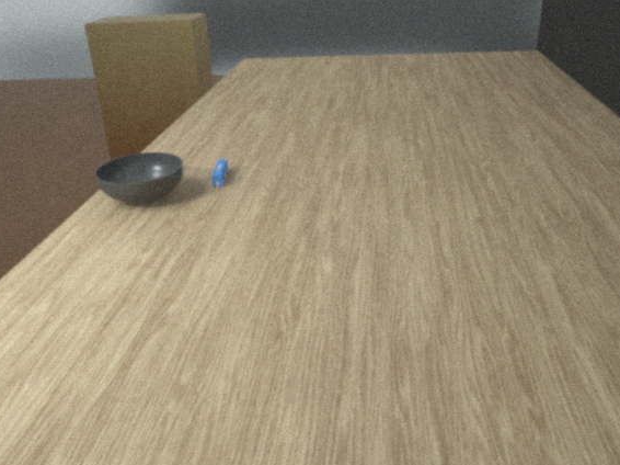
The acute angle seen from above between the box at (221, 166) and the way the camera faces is 1°.
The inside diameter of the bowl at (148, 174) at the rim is 121 mm.
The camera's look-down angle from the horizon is 28°.
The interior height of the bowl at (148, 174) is 42 mm.
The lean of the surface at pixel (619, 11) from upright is 0°.
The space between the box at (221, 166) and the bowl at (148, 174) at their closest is 42 mm.
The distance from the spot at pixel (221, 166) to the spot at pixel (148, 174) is 114 mm.
